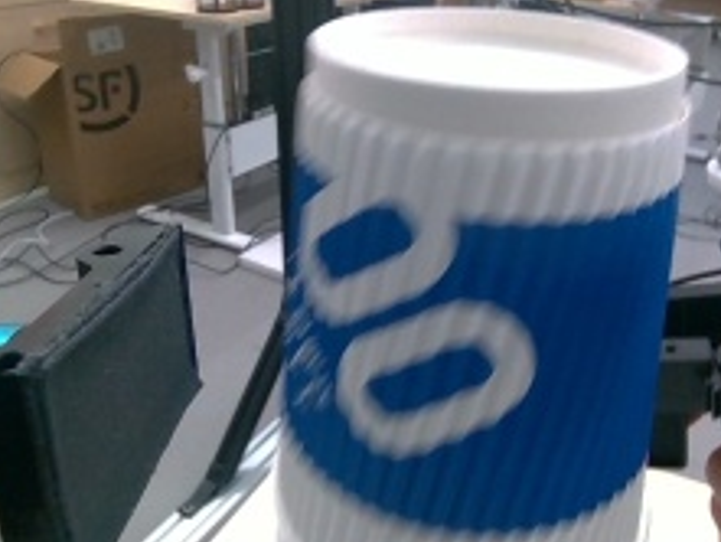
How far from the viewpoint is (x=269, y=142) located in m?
2.303

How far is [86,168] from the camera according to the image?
2383 millimetres

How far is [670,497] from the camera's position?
1.799 feet

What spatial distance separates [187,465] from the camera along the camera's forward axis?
57.83 inches

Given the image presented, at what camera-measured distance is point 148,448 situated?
86 mm

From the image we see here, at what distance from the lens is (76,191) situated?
2.438 m

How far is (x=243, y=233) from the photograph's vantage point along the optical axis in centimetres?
232.7

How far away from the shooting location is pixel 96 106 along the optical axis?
91.10 inches

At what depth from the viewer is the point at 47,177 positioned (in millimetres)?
2571
